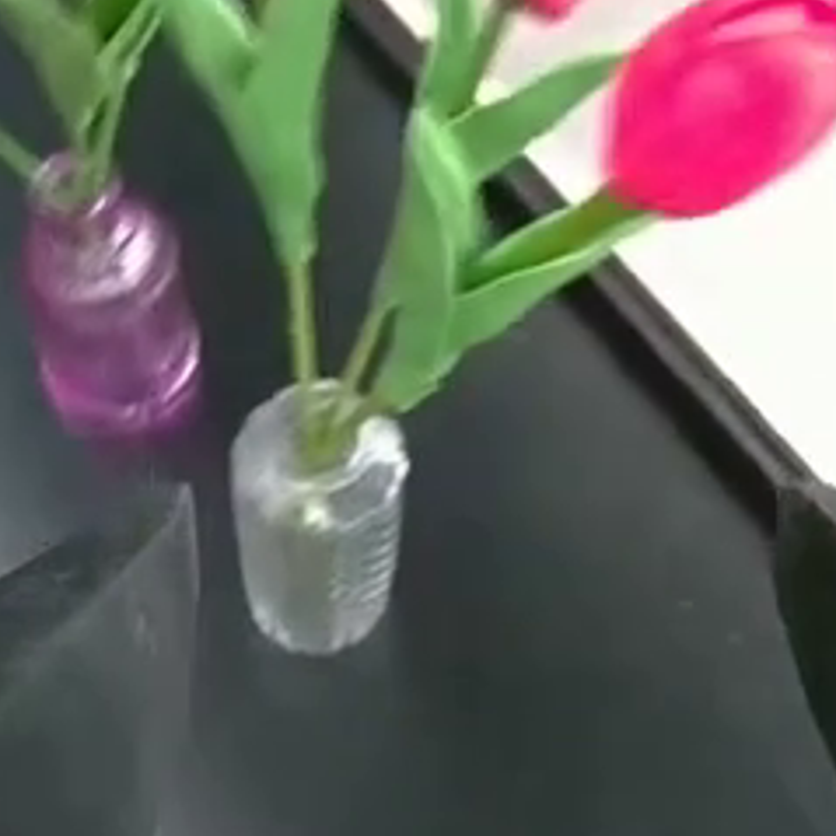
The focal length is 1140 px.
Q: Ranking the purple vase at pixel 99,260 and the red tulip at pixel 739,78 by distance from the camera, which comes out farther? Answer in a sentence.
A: It's the purple vase.
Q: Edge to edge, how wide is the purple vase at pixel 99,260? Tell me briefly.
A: Roughly 5.7 centimeters.
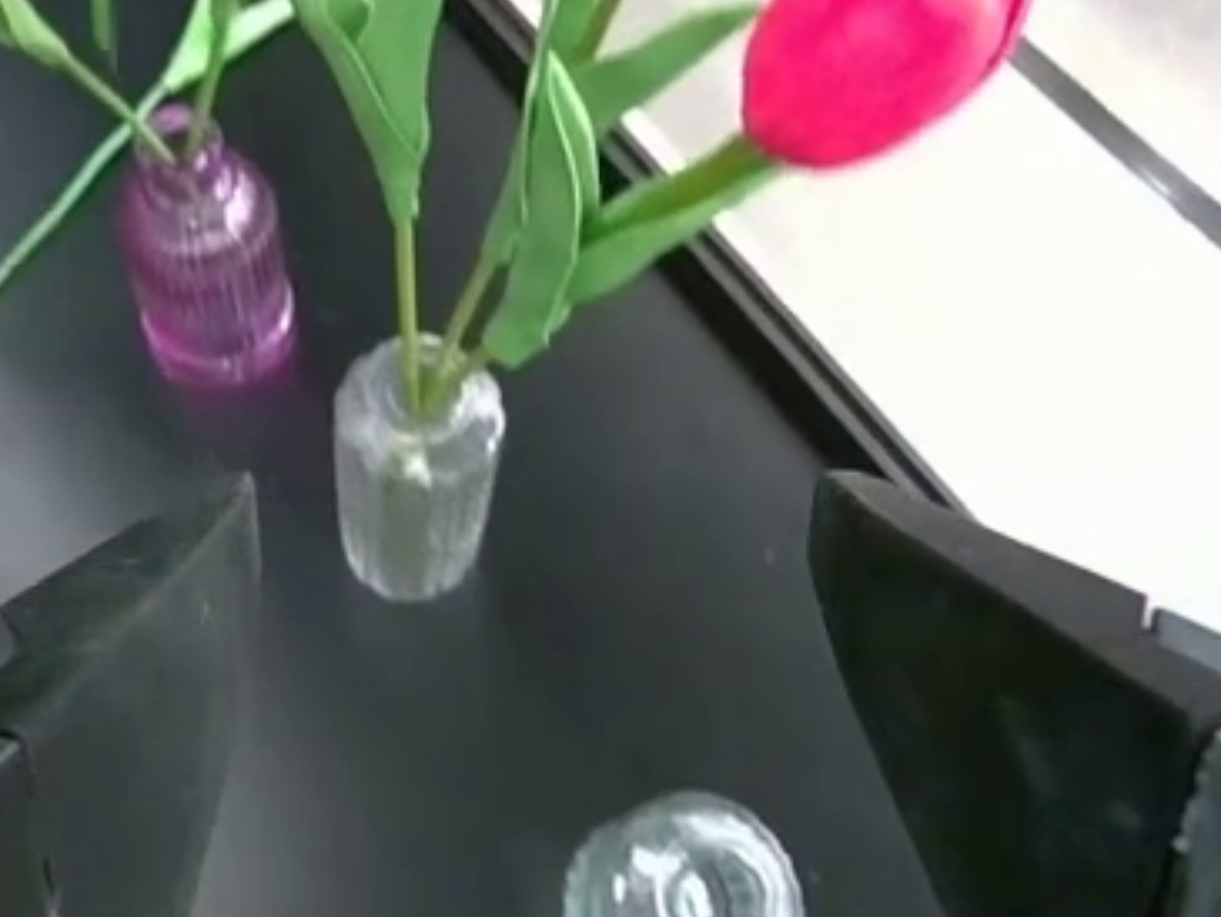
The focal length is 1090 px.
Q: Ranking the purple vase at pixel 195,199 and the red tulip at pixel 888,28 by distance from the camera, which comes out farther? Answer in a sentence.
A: It's the purple vase.
